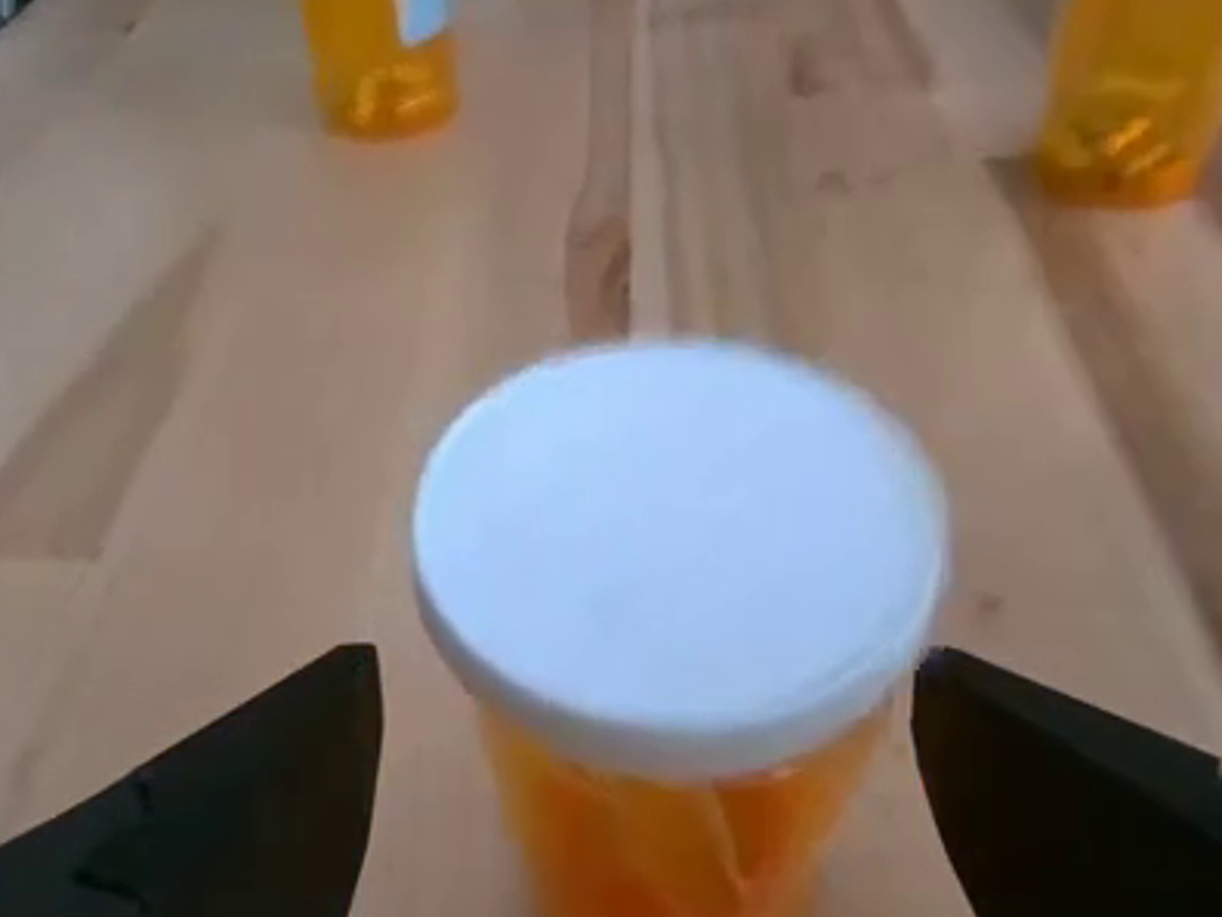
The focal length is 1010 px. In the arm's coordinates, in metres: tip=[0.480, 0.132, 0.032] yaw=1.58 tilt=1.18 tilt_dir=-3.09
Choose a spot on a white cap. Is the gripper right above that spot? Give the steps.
White cap: pixel (683, 510)
Spot straight below the gripper: (664, 684)
Offset right in the image: about 0.002 m
Offset up in the image: about -0.005 m (measured in the arm's xy plane; from this camera angle, the point appears above the landing spot)
Image right, in the arm's axes = (cos(yaw), sin(yaw)) = (cos(1.58), sin(1.58)) = (-0.009, 1.000)
Image up, in the arm's axes = (-sin(yaw), cos(yaw)) = (-1.000, -0.009)
Move = offset right * image right + offset up * image up = 0.002 * (-0.009, 1.000) + (-0.005) * (-1.000, -0.009) = (0.005, 0.002) m
Goal = tip + move = (0.480, 0.132) + (0.005, 0.002) = (0.485, 0.134) m
Distance to move = sqrt(0.005^2 + 0.002^2) = 0.005 m
Lined up (within 0.02 m)? 0.005 < 0.02, so yes
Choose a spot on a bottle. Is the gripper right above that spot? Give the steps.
Bottle: pixel (1171, 13)
Spot straight below the gripper: (664, 684)
Offset right in the image: about 0.113 m
Offset up in the image: about 0.151 m
Image right, in the arm's axes = (cos(yaw), sin(yaw)) = (cos(1.58), sin(1.58)) = (-0.009, 1.000)
Image up, in the arm's axes = (-sin(yaw), cos(yaw)) = (-1.000, -0.009)
Move = offset right * image right + offset up * image up = 0.113 * (-0.009, 1.000) + 0.151 * (-1.000, -0.009) = (-0.152, 0.112) m
Goal = tip + move = (0.480, 0.132) + (-0.152, 0.112) = (0.328, 0.244) m
Distance to move = sqrt((-0.152)^2 + 0.112^2) = 0.189 m
Lined up (within 0.02 m)? 0.189 >= 0.02, so no
